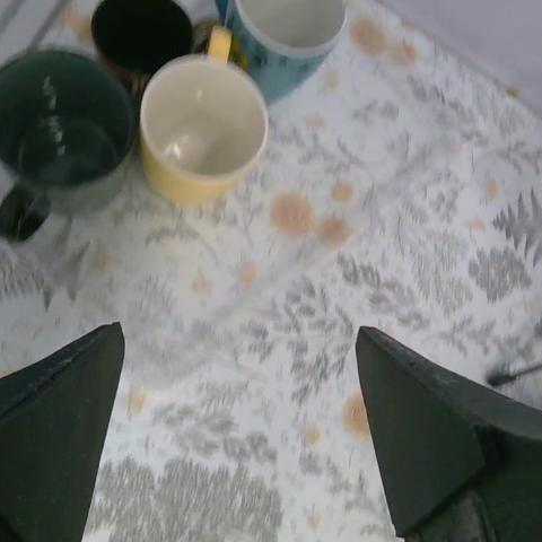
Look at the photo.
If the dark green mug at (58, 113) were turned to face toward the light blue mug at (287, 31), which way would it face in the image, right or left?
Right
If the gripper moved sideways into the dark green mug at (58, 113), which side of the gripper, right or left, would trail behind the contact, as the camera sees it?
Right
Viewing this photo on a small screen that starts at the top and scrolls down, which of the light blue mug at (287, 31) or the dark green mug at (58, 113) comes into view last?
The dark green mug
